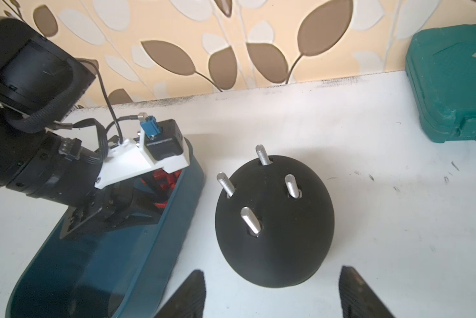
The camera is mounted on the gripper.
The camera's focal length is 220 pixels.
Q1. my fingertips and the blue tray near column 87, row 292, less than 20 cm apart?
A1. No.

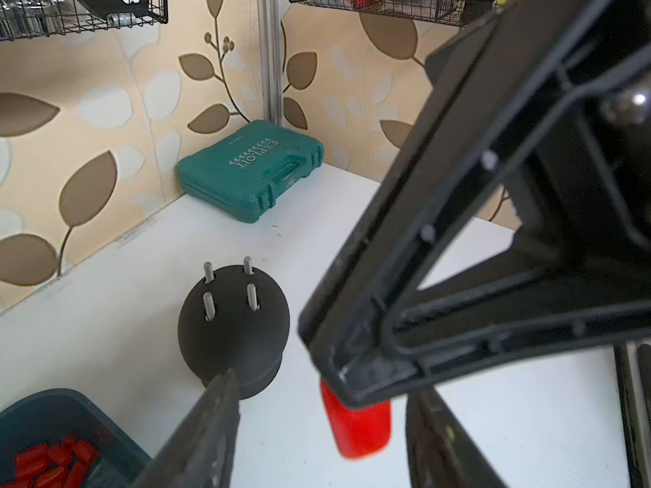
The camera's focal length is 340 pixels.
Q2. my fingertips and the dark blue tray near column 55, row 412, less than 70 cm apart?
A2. Yes.

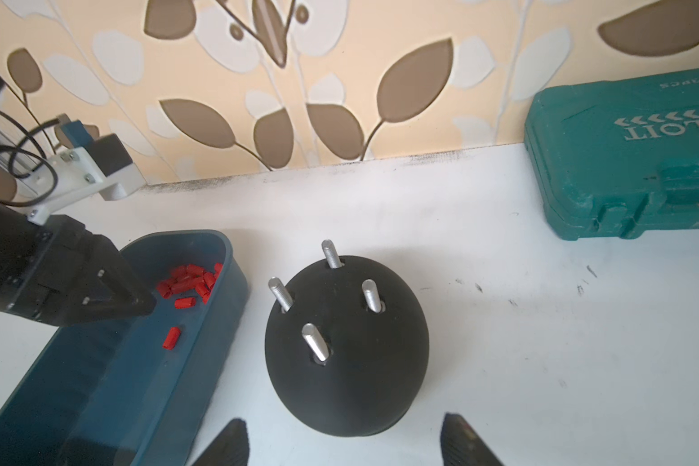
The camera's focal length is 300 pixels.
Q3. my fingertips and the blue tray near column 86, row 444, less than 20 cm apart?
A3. No.

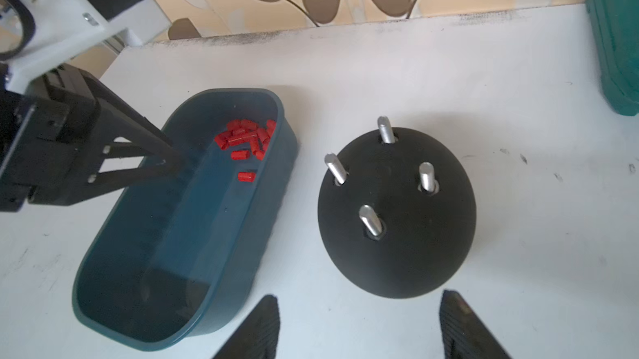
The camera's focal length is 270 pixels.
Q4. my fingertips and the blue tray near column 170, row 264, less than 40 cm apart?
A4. Yes.

